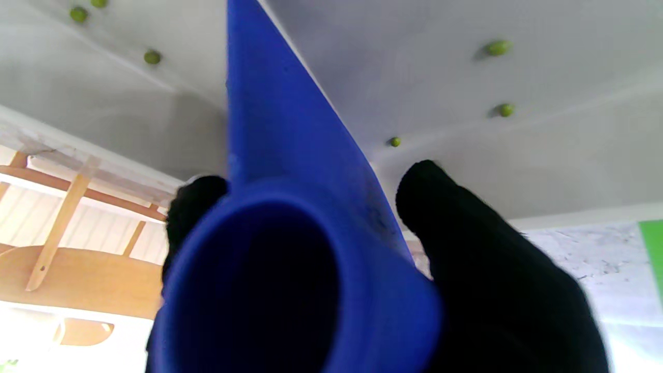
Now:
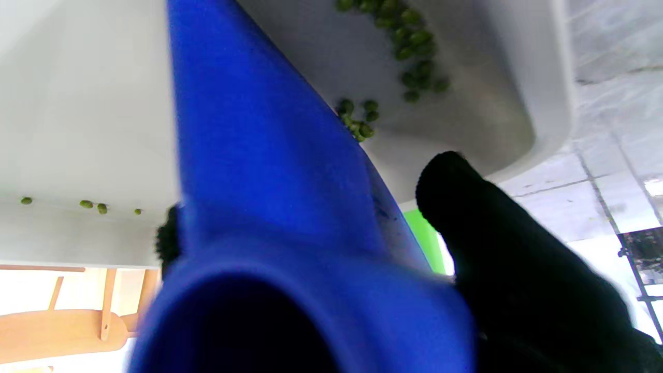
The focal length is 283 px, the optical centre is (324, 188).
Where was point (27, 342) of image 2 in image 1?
[94, 288]
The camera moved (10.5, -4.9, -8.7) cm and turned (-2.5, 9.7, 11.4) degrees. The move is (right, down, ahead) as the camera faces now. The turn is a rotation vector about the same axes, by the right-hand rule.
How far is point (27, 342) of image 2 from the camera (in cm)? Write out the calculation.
In image 1: (94, 288)
Lens distortion: too large to triangulate
Depth ≈ 31.7 cm
